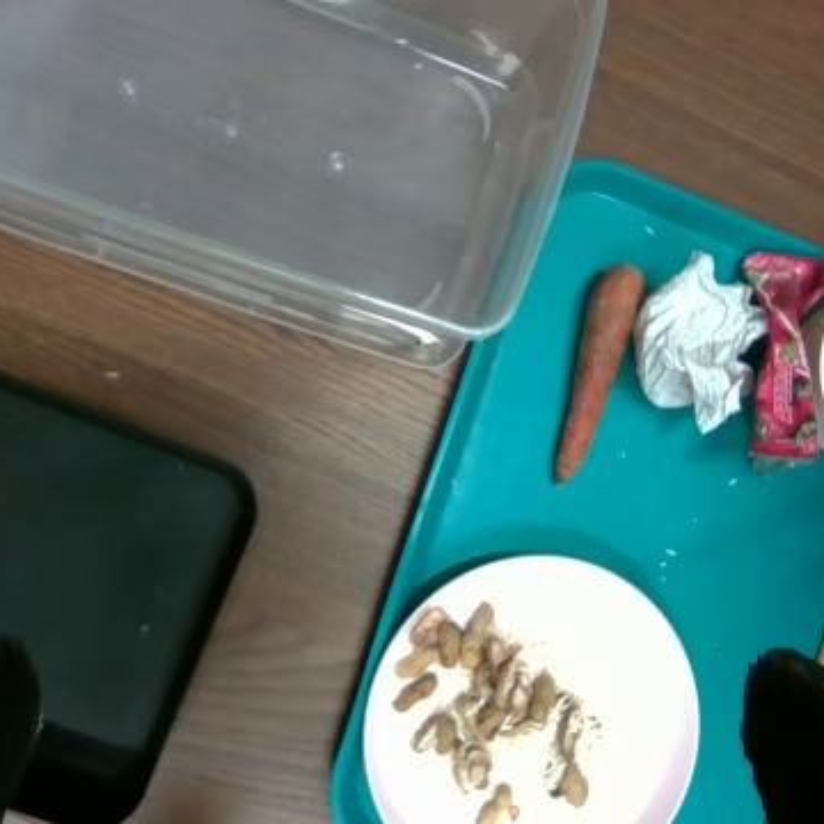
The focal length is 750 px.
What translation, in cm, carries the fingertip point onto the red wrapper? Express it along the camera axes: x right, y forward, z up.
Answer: (22.8, 32.6, 11.1)
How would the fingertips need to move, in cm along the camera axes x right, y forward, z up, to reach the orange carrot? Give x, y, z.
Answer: (12.4, 31.4, 10.0)
